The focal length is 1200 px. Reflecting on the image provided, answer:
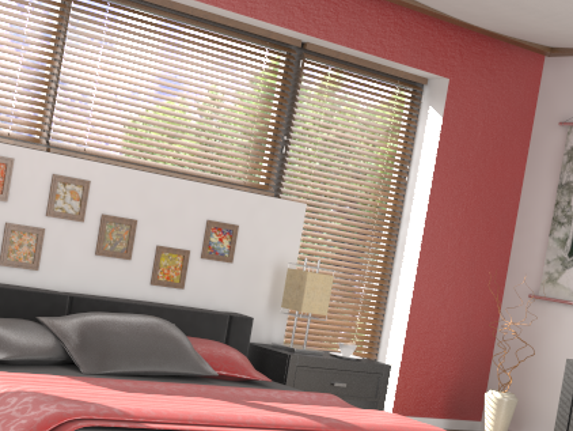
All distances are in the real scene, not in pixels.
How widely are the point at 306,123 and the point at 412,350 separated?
1526 mm

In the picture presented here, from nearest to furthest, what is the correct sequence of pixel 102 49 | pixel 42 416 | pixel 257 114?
pixel 42 416 → pixel 102 49 → pixel 257 114

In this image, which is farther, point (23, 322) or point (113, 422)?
point (23, 322)

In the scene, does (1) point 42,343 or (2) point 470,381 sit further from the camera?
(2) point 470,381

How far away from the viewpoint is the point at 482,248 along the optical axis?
7.59 m

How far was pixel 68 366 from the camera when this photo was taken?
16.2 ft

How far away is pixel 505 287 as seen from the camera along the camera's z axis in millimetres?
7741

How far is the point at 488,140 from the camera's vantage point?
754cm

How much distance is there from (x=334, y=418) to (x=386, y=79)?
3265 mm

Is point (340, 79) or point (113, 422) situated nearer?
point (113, 422)

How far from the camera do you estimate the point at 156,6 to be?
6240 millimetres

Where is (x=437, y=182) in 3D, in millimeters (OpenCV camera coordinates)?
(906, -192, 7301)

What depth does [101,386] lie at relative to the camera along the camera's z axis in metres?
4.30

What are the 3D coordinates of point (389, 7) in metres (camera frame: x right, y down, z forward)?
(0.58, -1.17, 6.94)

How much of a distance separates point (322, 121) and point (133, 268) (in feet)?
5.47

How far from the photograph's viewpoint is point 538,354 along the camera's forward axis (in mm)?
7457

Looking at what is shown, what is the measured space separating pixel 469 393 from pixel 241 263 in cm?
210

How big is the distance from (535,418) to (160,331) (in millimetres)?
3116

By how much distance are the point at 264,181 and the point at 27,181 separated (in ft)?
5.23

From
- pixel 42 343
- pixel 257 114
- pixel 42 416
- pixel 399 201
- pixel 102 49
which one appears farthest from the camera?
pixel 399 201

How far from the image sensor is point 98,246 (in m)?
5.78

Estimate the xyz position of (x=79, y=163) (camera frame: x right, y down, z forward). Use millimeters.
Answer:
(-982, -244, 5688)

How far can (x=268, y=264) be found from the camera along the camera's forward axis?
6.43m
